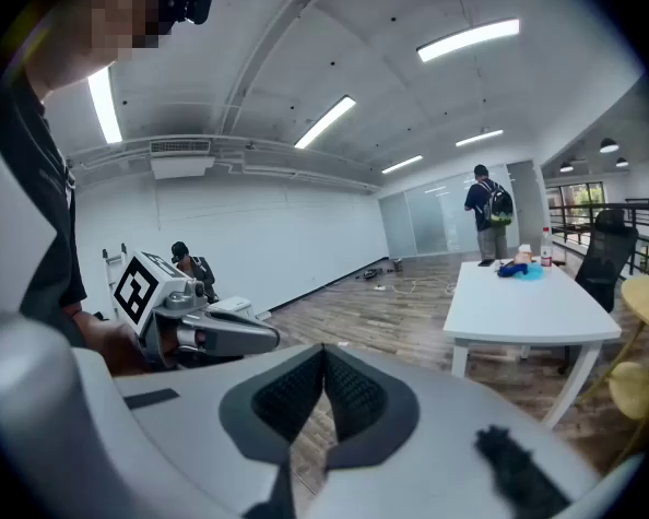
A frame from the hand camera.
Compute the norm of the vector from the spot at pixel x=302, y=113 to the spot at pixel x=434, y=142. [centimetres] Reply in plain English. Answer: Going straight from the spot at pixel x=302, y=113 to the spot at pixel x=434, y=142 covers 386.8 cm.
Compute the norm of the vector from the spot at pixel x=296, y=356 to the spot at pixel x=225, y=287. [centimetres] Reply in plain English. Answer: Going straight from the spot at pixel x=296, y=356 to the spot at pixel x=225, y=287 covers 337.8 cm.
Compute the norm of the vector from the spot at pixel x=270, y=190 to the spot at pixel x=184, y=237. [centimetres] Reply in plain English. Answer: Going straight from the spot at pixel x=270, y=190 to the spot at pixel x=184, y=237 covers 204.2 cm.
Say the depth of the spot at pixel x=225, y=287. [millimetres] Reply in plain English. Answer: In camera coordinates, the spot at pixel x=225, y=287 has a depth of 2860 mm.
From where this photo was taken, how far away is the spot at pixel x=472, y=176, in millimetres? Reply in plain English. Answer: Relative to the camera, the spot at pixel x=472, y=176 sits at a depth of 3269 mm.
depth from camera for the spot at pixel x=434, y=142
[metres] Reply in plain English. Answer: The distance from the camera to the spot at pixel x=434, y=142 is 3.641 m.
